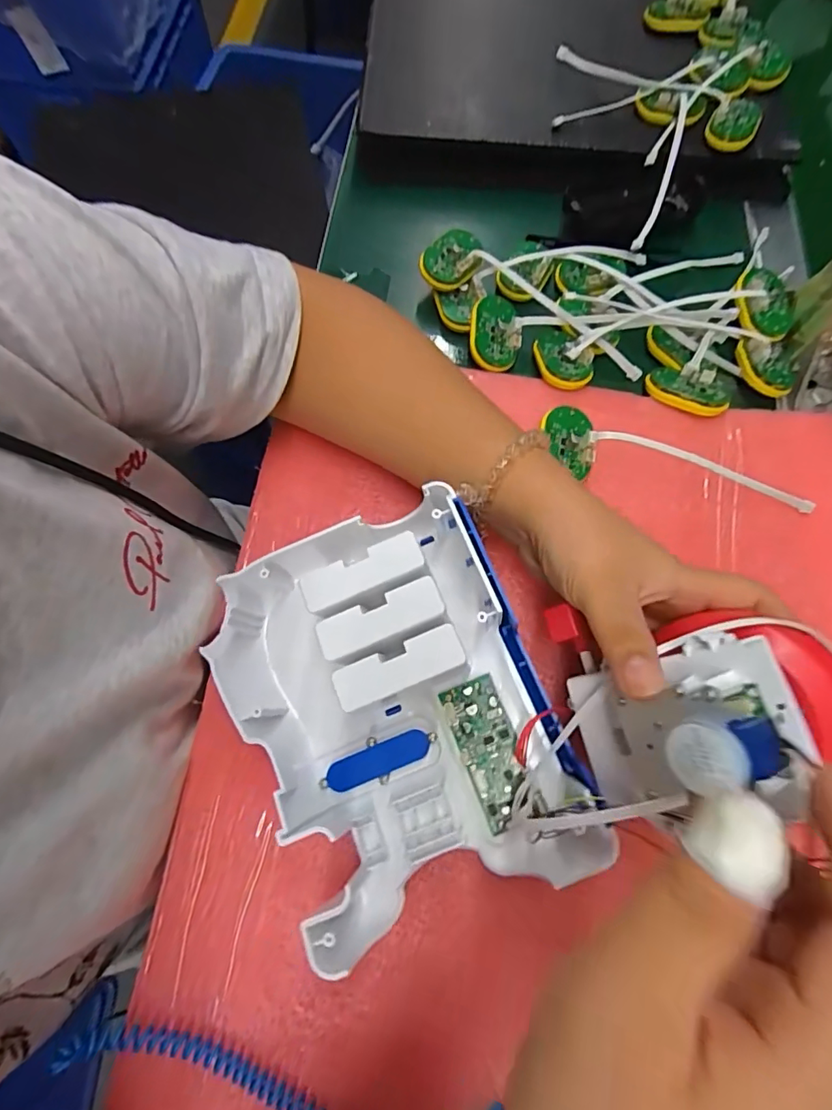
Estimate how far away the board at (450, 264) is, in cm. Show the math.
Opposite edges: (426, 283), (477, 239)
Physical span ≈ 4.9 cm
Apparent span = √((477 − 426)² + (283 − 239)²) = 67 px
Focal length ≈ 500 px
Depth = focal length × physical span / apparent span = 500 × 4.9 / 67 = 36.6 cm
